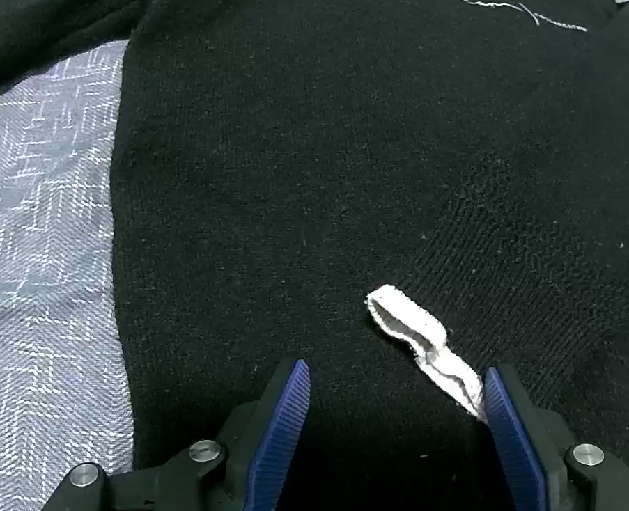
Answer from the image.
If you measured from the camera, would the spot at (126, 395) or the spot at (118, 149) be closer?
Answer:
The spot at (126, 395)
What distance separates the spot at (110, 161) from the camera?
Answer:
~13.6 centimeters
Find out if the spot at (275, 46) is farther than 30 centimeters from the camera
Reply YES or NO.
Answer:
NO
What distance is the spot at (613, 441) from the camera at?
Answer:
~10.7 centimeters
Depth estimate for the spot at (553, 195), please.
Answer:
~14.7 centimeters
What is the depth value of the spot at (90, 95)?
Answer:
~14.7 centimeters
